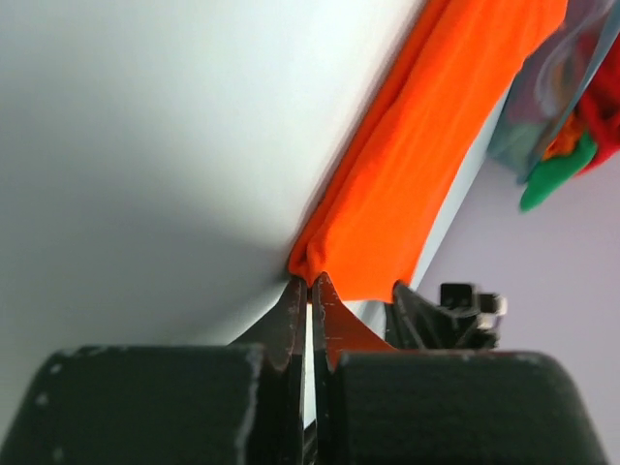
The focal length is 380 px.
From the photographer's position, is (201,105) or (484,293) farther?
(484,293)

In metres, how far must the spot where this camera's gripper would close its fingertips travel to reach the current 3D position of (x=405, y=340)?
0.189

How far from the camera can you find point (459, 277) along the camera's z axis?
0.777 metres

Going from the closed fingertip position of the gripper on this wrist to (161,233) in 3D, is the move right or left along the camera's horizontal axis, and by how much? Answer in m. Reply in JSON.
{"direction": "left", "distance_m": 0.031}

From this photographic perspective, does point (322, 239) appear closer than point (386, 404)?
No

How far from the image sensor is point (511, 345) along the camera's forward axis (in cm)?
73.3

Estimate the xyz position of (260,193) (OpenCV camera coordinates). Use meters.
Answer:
(-0.015, -0.011, 0.108)

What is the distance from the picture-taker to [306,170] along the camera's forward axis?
0.126 meters

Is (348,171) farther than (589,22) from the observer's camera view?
No

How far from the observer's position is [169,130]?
7.1 centimetres

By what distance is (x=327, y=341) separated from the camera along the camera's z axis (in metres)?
0.081

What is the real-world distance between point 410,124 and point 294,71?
3.33 inches

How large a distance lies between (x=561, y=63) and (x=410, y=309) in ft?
1.353

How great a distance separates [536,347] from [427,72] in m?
0.736

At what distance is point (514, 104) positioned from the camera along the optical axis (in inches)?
22.00

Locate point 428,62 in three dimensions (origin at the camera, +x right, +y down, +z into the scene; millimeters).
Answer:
(49, -72, 158)

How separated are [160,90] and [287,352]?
5.4 cm

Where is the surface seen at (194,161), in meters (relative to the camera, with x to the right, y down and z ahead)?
(-0.025, -0.015, 0.080)

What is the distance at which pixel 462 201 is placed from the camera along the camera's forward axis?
0.791m

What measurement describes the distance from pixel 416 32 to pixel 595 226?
0.753 meters

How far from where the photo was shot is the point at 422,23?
0.156m

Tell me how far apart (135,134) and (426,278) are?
78.5 cm

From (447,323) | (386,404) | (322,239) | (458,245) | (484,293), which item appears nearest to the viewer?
(386,404)

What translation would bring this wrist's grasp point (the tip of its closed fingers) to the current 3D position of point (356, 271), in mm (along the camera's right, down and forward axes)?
(26, 4, 61)

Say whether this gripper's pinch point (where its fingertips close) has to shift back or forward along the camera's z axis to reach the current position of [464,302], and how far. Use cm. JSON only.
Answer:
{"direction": "forward", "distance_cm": 25.6}

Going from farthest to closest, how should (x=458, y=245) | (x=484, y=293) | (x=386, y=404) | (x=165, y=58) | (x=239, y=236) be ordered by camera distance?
1. (x=458, y=245)
2. (x=484, y=293)
3. (x=239, y=236)
4. (x=165, y=58)
5. (x=386, y=404)

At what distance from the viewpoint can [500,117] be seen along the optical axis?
601 mm
